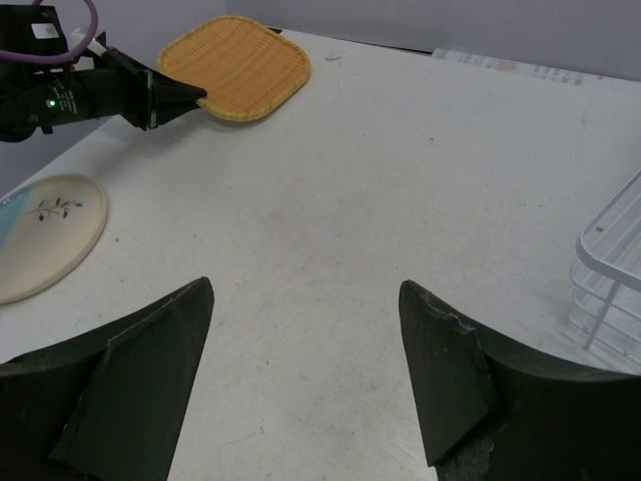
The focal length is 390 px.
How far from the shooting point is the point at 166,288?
0.425 m

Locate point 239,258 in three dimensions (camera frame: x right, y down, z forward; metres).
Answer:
(-0.089, 0.013, 0.431)

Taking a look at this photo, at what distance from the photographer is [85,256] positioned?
1.564ft

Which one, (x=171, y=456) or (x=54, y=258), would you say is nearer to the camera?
(x=171, y=456)

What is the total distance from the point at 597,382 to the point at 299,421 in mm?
307

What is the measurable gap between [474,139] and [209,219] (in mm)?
335

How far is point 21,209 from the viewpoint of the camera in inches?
21.33

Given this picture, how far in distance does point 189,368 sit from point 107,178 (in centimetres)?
53.0

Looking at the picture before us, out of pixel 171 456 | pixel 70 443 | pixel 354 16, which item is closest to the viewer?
pixel 70 443

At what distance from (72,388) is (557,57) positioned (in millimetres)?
663

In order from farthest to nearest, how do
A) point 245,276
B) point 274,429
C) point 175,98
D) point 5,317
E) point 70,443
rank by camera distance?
point 175,98 > point 5,317 > point 245,276 > point 274,429 > point 70,443

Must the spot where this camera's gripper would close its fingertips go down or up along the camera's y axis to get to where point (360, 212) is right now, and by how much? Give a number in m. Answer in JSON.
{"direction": "up", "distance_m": 0.054}

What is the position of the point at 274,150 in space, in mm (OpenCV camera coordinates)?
(-62, -129, 530)

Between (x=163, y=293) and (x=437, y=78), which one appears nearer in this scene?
(x=163, y=293)

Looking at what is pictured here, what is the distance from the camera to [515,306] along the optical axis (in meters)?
0.343

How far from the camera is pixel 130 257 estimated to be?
1.519 ft

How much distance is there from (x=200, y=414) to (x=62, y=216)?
13.89 inches

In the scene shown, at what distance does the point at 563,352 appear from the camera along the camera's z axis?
0.313 meters

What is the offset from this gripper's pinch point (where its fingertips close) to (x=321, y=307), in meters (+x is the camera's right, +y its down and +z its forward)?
(0.006, 0.042, 0.228)

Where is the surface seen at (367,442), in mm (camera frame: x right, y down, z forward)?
(36, 151, 301)

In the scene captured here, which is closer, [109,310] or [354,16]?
[109,310]

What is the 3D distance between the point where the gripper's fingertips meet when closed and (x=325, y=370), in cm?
21.2

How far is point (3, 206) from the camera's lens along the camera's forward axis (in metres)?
0.553

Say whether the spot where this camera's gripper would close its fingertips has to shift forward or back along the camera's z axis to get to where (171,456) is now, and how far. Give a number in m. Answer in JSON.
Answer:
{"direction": "back", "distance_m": 0.037}

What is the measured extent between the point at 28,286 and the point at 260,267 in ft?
0.926

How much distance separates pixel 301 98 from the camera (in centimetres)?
59.1

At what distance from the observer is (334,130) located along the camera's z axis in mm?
531
